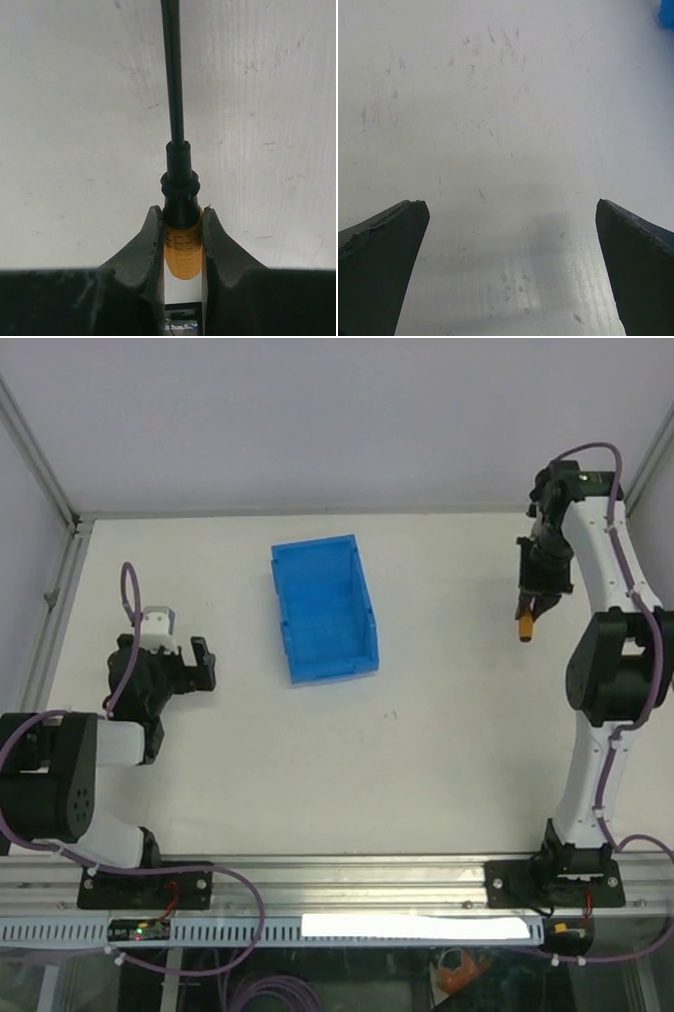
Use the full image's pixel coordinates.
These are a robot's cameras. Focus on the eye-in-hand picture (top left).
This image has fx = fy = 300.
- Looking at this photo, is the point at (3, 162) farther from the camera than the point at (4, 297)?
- yes
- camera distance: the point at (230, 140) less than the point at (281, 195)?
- yes
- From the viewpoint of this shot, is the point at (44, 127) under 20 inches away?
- yes
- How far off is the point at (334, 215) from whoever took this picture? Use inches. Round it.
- 11 inches
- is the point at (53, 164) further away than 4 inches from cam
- yes
